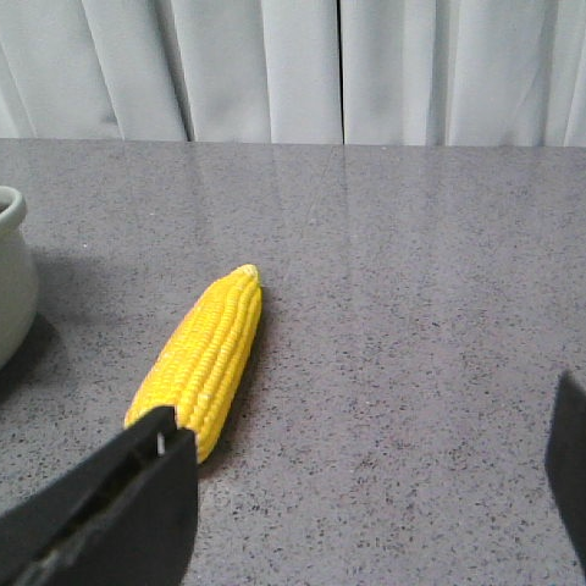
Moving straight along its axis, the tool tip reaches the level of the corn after 19.7 cm.
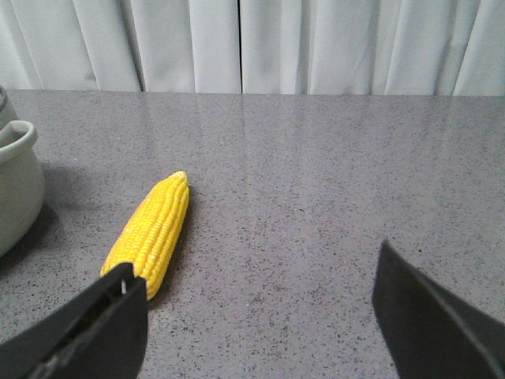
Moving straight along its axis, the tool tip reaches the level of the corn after 19.6 cm.
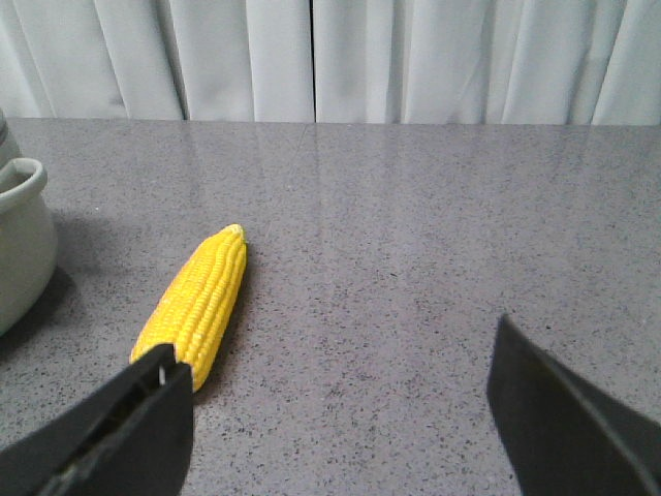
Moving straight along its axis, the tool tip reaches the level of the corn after 19.4 cm.
